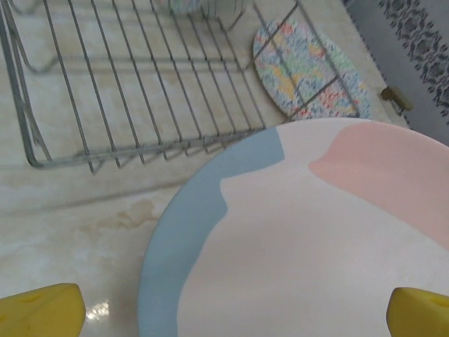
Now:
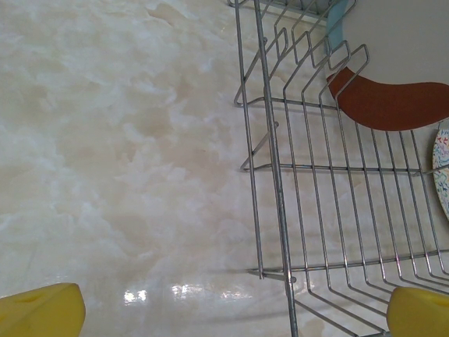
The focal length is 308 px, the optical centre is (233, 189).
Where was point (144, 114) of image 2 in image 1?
out of view
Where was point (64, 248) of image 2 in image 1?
out of view
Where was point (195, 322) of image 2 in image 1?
out of view
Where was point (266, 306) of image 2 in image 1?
[80, 194]
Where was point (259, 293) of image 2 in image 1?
[70, 183]
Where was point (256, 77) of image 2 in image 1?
out of view
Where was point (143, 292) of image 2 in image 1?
out of view
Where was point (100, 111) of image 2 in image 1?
out of view
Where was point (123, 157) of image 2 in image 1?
out of view
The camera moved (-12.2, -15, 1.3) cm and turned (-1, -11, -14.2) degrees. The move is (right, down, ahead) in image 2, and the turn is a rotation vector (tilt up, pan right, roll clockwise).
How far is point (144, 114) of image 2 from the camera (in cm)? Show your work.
Match in image 1: out of view, so can't triangulate
Estimated depth ≈ 31.9 cm
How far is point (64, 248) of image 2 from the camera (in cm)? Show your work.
Match in image 1: out of view, so can't triangulate
Estimated depth ≈ 26.2 cm
